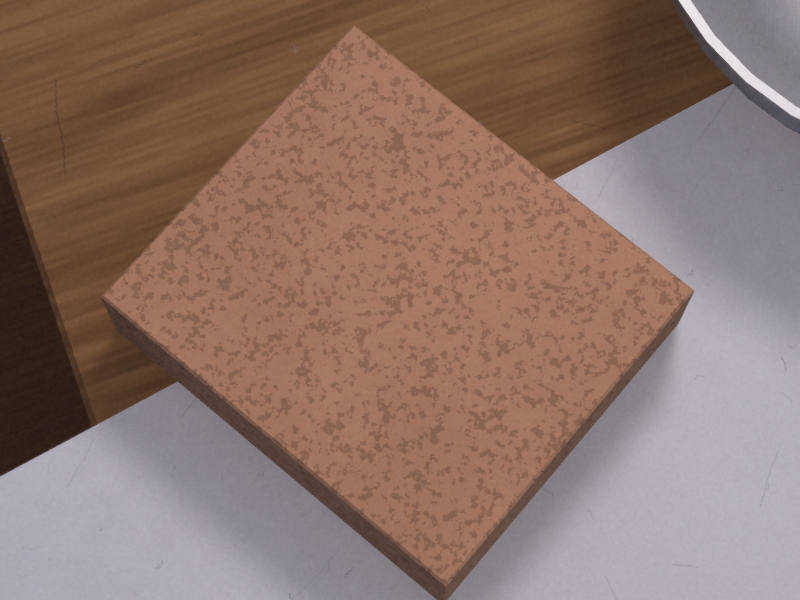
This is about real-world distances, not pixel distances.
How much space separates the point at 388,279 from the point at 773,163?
13.4 cm

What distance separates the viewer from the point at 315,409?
1.820ft

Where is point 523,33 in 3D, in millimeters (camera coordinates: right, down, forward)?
(39, -85, 628)

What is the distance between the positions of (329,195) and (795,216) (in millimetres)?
147

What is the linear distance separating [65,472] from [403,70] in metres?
0.155

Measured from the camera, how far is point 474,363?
1.833 feet

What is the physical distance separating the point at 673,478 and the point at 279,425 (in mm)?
120

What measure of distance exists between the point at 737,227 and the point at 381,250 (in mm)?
117

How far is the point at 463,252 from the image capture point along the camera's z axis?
56.8cm

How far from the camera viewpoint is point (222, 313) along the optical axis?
0.563m

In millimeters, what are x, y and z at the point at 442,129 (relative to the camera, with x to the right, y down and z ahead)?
(12, -50, 579)

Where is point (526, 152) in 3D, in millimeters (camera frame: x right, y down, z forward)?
(39, -46, 616)

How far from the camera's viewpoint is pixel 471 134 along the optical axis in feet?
1.900

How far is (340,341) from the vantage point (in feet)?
1.839

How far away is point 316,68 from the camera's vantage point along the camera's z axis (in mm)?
585

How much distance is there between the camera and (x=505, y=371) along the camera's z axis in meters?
0.558

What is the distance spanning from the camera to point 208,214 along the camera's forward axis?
57.2 centimetres

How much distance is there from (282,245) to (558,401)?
9.1 cm
